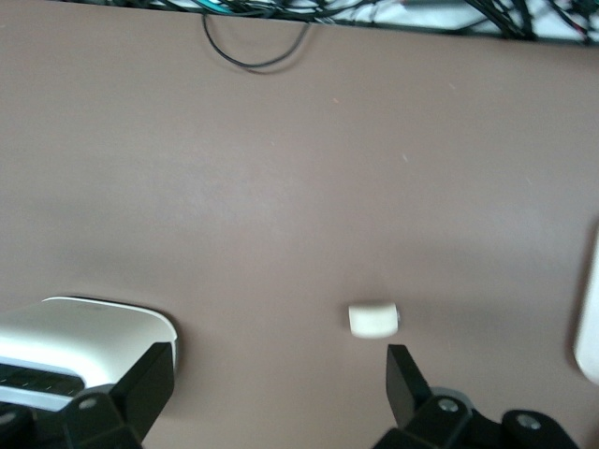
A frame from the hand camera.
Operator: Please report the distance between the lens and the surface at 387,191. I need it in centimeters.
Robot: 49.4 centimeters
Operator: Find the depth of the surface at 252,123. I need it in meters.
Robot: 0.510 meters
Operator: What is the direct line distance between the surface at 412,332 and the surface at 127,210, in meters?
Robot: 0.442 meters
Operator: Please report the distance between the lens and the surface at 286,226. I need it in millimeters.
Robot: 508 millimeters
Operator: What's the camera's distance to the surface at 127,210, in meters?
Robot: 0.530 meters
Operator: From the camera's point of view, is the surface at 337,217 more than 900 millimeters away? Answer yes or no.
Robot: No
